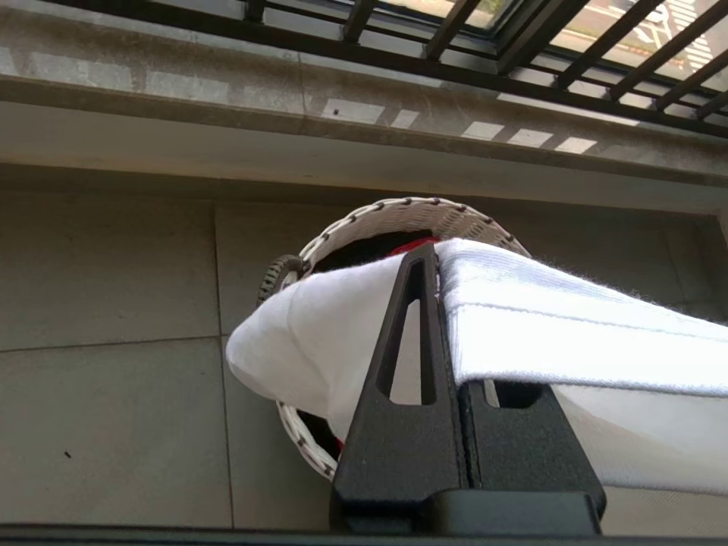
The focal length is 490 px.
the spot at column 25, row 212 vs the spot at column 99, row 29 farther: spot at column 25, row 212
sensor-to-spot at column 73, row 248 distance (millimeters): 800
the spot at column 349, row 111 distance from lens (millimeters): 724
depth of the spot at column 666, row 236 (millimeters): 1321
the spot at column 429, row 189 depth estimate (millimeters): 948
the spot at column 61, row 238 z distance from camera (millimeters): 797
